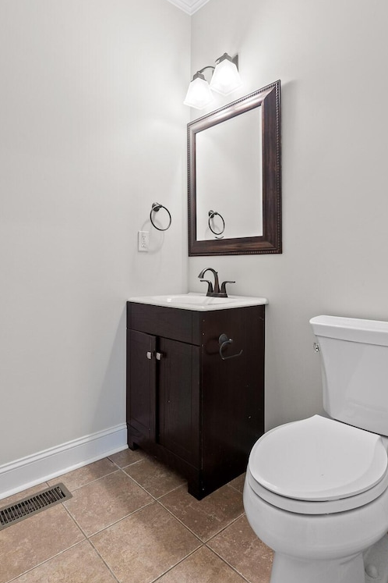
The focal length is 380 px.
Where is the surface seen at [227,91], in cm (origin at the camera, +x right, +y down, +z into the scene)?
(18, -106, 194)

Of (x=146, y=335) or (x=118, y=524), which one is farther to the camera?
(x=146, y=335)

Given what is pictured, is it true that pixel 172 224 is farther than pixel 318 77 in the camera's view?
Yes

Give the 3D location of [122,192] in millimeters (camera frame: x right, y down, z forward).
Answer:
(-377, -528, 1983)

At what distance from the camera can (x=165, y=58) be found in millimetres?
2122

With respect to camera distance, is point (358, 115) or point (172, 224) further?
point (172, 224)

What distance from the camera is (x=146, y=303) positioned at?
1851 millimetres

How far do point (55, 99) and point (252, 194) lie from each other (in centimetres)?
103

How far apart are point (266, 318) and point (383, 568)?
0.99 metres

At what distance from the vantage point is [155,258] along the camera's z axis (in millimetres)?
2151

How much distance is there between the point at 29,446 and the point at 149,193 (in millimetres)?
1371

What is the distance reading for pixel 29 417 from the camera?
68.3 inches

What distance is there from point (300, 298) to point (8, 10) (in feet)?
5.79

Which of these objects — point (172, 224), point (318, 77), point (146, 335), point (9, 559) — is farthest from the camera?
point (172, 224)

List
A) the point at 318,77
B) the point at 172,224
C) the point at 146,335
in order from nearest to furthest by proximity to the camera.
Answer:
the point at 318,77 → the point at 146,335 → the point at 172,224

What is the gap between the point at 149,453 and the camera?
1.91 meters

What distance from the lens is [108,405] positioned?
200cm

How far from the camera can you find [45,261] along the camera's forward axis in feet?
5.69

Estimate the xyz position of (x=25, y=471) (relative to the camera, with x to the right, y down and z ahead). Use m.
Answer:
(-0.73, 0.78, 1.72)

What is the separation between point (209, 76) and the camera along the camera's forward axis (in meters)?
2.13

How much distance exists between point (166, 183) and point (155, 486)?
1.55 m

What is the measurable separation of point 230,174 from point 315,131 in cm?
53

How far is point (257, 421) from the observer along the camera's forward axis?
183 centimetres
